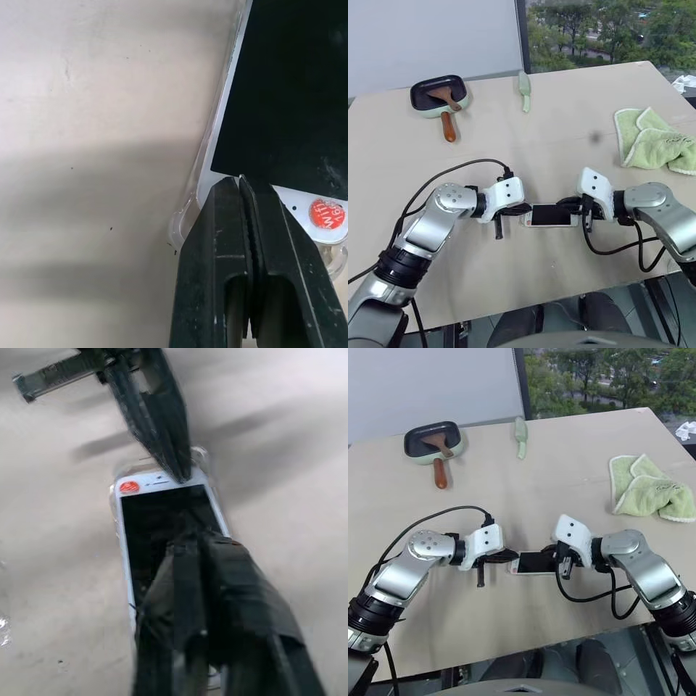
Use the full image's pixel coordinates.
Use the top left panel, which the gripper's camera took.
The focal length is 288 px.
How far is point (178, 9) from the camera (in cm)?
13.1
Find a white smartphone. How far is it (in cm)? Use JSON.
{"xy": [299, 110], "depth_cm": 10.3}
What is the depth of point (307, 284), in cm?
5.6
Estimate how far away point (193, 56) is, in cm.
12.2
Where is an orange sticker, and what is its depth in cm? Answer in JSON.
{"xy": [329, 214], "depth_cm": 9.5}
